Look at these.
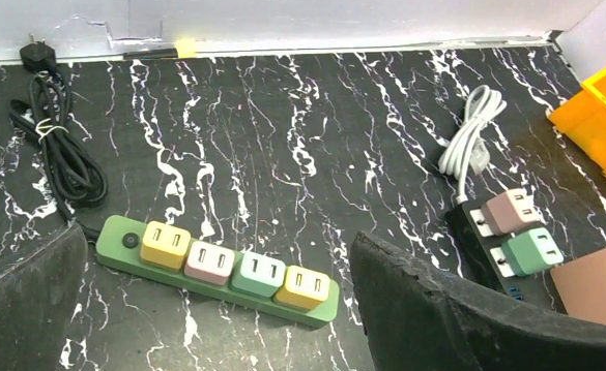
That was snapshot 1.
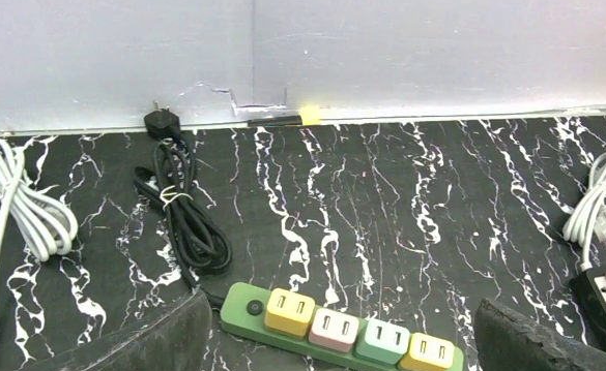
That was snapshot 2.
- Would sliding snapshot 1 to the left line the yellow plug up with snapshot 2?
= no
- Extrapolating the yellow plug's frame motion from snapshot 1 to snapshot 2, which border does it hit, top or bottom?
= bottom
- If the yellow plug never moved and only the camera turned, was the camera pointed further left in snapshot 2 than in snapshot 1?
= yes
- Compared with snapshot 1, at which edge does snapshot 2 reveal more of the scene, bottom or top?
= top
